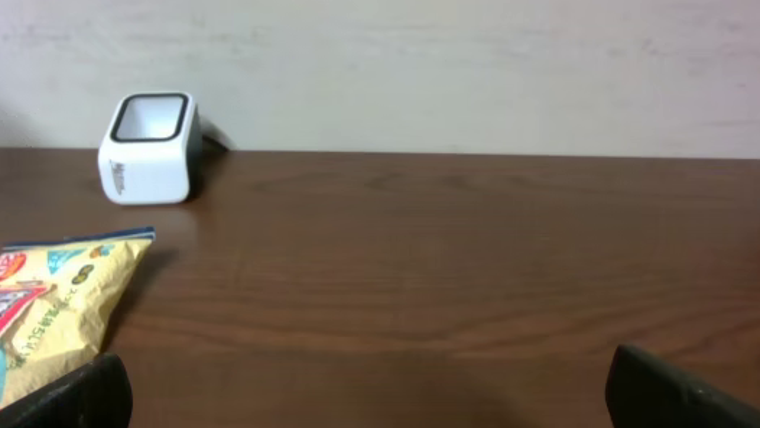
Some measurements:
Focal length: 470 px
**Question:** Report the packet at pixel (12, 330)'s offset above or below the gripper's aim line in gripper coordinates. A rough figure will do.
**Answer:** 109 millimetres down.

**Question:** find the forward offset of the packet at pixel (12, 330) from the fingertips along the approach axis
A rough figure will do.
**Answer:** 163 millimetres.

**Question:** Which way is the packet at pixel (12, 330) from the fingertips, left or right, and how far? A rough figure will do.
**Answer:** 218 millimetres left.

